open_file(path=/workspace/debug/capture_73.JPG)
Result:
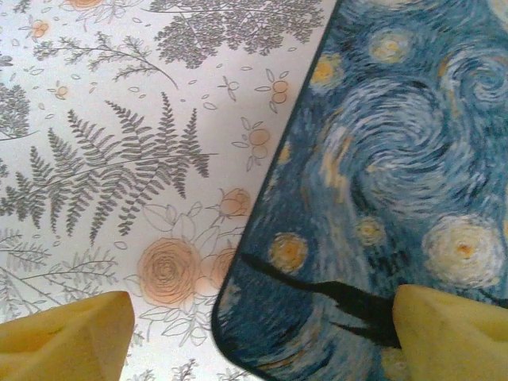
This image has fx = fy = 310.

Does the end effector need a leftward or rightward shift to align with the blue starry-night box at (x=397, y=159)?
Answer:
Right
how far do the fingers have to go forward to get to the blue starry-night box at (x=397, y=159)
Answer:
3.0 centimetres
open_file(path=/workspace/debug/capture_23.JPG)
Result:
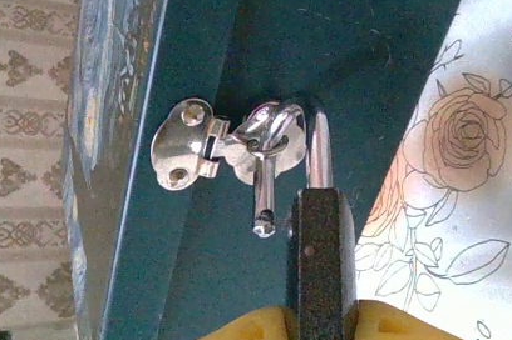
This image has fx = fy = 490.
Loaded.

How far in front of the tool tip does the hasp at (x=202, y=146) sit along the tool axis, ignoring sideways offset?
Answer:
2.7 centimetres
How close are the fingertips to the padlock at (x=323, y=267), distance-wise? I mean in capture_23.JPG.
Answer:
1.4 centimetres
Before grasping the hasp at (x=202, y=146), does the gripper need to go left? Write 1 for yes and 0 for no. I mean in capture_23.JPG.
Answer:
1
